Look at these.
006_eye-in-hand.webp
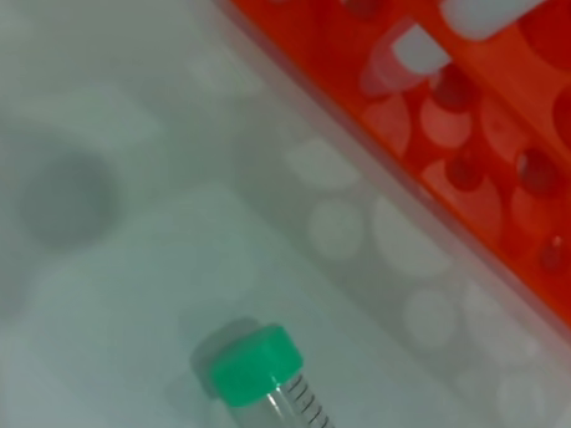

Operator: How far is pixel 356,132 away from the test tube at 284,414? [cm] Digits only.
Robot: 8.1
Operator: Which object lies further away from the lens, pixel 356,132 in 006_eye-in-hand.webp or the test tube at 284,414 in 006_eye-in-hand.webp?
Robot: pixel 356,132 in 006_eye-in-hand.webp
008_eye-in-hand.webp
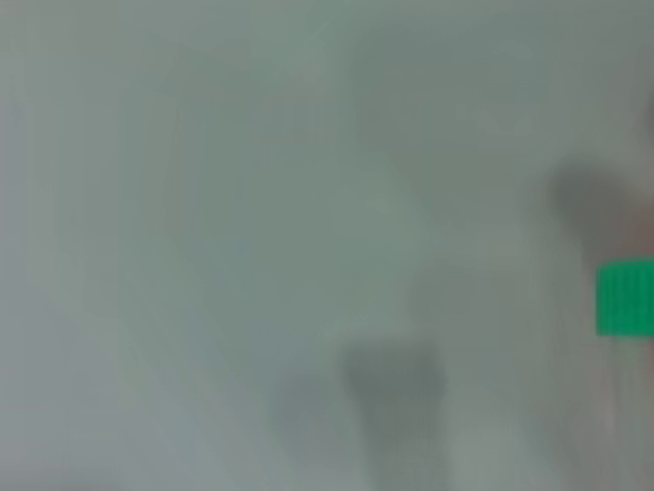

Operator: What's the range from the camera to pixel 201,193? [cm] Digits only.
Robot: 26.0
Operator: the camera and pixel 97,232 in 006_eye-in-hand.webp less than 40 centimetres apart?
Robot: Yes
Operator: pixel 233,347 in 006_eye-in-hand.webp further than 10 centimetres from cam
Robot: Yes
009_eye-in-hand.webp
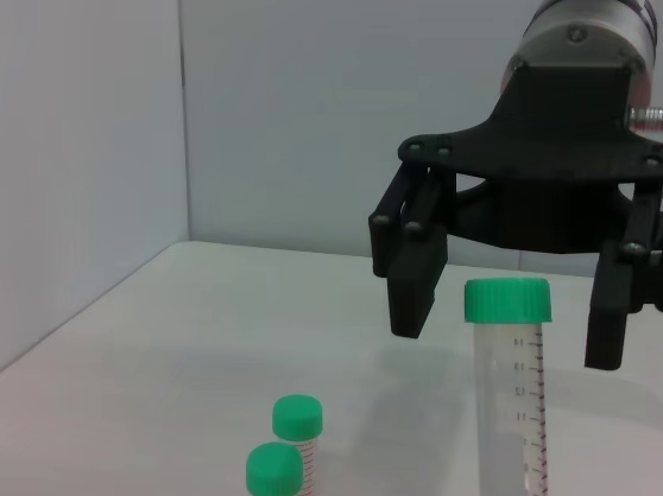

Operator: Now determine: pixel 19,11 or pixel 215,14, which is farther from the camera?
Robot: pixel 215,14
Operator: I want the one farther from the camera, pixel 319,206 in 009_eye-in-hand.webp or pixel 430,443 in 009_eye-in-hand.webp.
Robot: pixel 319,206 in 009_eye-in-hand.webp
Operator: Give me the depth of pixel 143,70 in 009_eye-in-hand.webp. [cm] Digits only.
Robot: 72.3
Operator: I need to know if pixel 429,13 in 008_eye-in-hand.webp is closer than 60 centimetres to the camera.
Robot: Yes
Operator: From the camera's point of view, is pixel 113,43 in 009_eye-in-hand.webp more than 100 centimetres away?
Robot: No
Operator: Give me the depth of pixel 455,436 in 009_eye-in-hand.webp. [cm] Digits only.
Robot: 49.7
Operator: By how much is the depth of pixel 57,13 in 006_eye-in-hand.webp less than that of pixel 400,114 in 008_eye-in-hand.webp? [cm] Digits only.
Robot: 9.2
